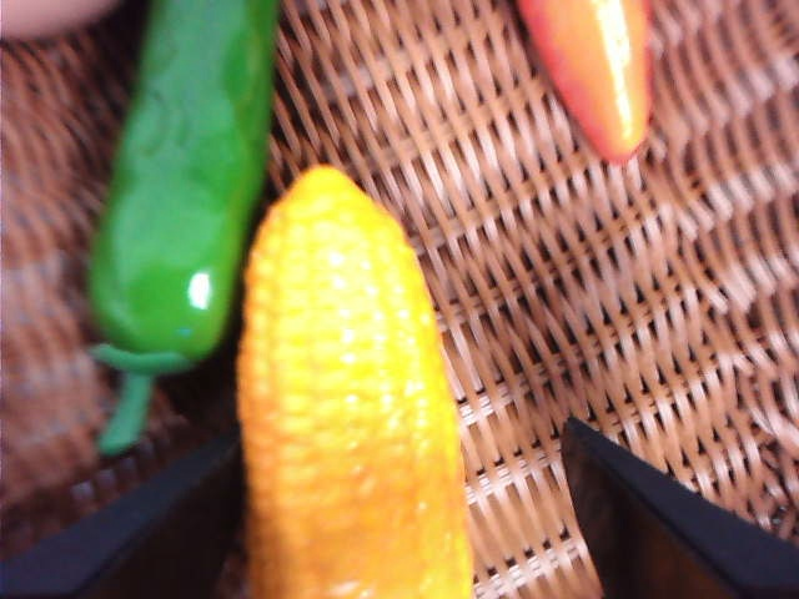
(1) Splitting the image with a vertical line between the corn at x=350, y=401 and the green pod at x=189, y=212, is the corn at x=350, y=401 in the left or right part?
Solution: right
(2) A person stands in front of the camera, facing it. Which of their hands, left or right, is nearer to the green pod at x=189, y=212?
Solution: right
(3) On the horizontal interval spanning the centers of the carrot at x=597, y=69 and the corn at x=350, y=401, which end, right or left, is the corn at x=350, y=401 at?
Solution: left
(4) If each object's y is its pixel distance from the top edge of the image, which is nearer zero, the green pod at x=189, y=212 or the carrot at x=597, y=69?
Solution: the carrot
